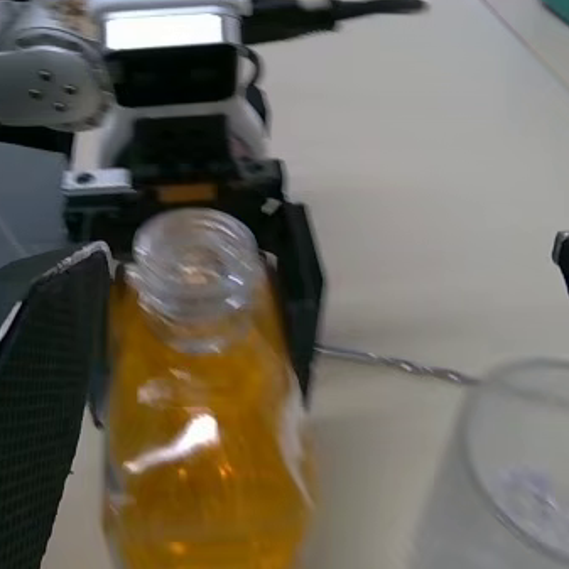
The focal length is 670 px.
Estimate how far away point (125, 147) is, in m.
0.23
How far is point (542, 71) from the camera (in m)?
0.56
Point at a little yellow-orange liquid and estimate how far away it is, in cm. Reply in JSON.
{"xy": [210, 466], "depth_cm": 14.6}
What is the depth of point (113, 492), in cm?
14.9
